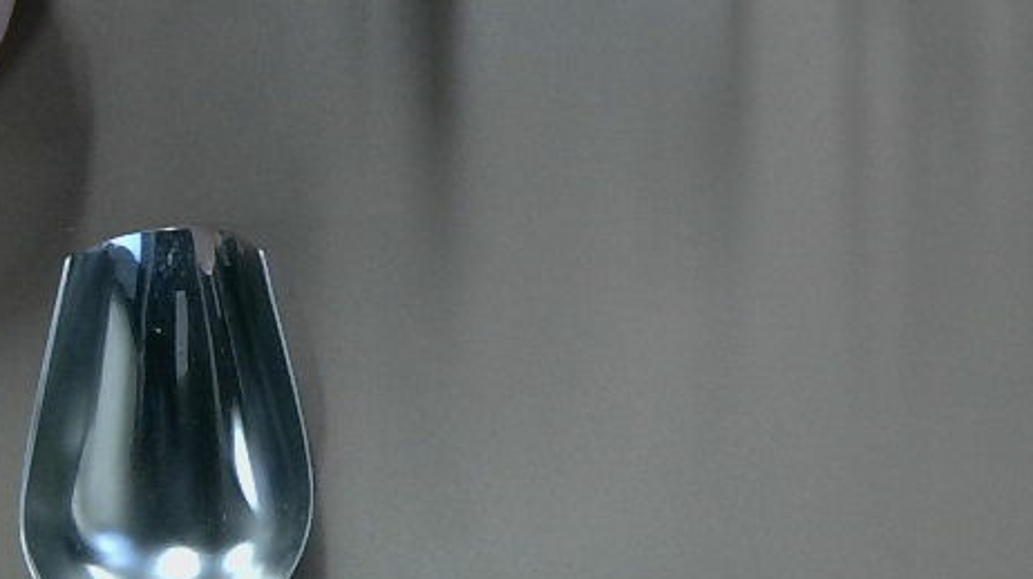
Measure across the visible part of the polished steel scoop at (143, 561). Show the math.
Physical size ≈ 9.0 cm
Edges: (27, 561), (298, 561)
Size in the image = 298 - 27 = 271 px
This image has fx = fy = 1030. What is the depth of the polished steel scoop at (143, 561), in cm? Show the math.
Distance from the camera = focal length × physical size / size in the image = 1030 × 9.0 / 271 = 34.2 cm
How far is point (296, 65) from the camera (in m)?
0.387
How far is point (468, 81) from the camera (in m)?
0.389
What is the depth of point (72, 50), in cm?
38.5
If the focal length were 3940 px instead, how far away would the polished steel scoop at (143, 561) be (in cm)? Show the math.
Distance from the camera = focal length × physical size / size in the image = 3940 × 9.0 / 271 = 130.8 cm
